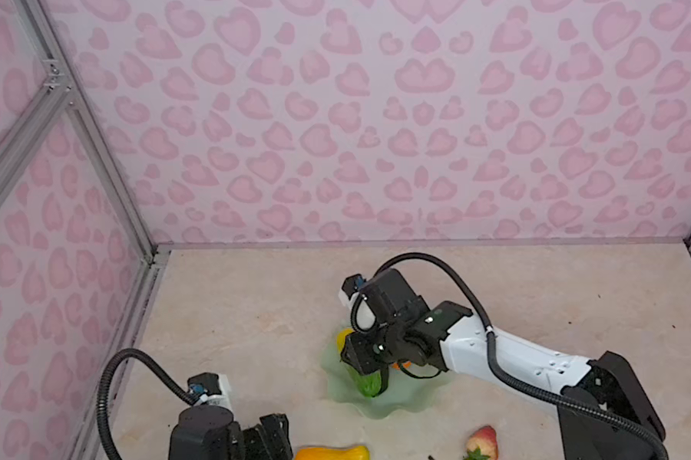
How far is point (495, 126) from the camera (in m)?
1.06
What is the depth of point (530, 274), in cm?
118.8
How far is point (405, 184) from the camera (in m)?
1.16
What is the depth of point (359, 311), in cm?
84.5
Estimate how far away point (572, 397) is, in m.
0.56
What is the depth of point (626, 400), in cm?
57.7
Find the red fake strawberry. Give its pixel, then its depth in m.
(481, 445), 0.890 m
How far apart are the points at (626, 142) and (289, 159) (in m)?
0.64
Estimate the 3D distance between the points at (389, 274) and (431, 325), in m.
0.10
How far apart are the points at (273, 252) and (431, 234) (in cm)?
34.3
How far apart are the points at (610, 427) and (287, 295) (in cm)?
77.9
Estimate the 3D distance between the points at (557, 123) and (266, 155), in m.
0.55
